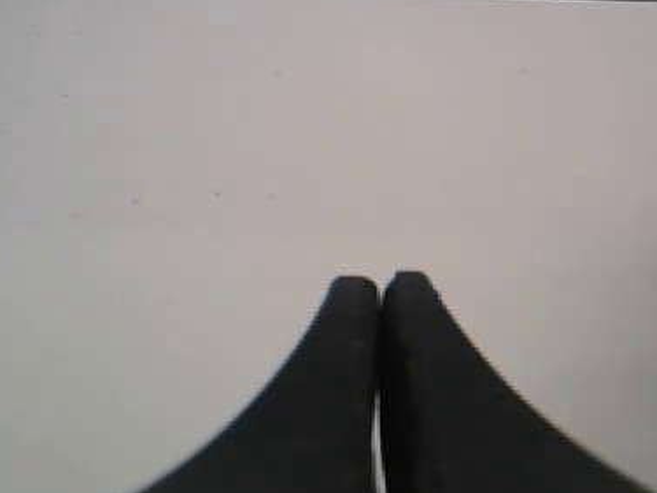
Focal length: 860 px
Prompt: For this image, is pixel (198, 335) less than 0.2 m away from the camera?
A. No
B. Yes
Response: A.

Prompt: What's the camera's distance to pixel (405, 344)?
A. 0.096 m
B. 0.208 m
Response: A.

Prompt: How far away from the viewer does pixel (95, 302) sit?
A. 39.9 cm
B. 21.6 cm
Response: A.

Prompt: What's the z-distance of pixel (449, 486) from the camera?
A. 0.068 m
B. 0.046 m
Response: A.

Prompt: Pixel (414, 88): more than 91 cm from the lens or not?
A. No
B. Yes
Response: A.

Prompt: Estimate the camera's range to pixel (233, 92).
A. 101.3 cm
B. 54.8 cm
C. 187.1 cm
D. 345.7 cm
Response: B.

